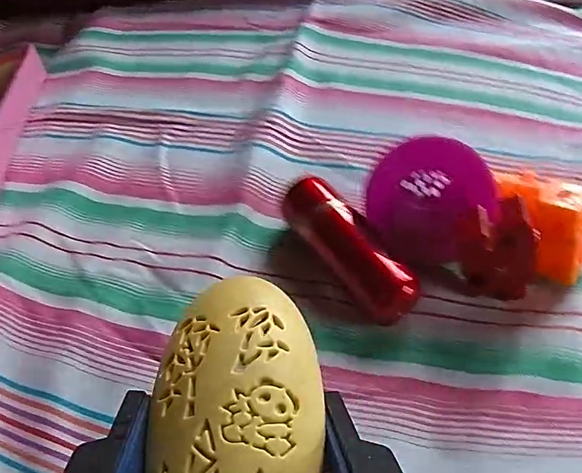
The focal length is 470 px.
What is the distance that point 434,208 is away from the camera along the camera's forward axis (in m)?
0.184

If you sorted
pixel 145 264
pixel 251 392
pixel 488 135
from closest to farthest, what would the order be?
1. pixel 251 392
2. pixel 145 264
3. pixel 488 135

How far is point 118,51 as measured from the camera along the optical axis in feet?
1.059

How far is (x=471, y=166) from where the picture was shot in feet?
0.570

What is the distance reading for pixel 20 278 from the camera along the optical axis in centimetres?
19.2

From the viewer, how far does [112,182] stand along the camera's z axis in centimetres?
23.3

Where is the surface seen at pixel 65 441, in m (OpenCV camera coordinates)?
(-0.081, 0.074, 0.144)

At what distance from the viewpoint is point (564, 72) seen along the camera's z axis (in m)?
0.294

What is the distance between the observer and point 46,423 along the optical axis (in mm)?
148

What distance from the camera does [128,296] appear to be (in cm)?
18.8

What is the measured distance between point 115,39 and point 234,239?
0.240 meters

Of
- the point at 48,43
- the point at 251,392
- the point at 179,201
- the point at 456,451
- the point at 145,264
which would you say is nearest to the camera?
the point at 251,392

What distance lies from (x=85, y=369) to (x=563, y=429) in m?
0.188

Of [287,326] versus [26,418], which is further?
[26,418]

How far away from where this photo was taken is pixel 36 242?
0.674ft

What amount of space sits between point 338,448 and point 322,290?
99 mm

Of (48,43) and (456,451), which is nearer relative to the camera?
(456,451)

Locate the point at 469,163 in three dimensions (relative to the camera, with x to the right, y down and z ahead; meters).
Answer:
(0.071, -0.030, 0.174)

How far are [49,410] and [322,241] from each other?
125mm

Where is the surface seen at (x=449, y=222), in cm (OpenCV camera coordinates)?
(6.5, -0.7, 18.5)

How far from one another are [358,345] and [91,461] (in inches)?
4.50

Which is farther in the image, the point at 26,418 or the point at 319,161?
the point at 319,161

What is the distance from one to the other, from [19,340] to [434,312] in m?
0.175
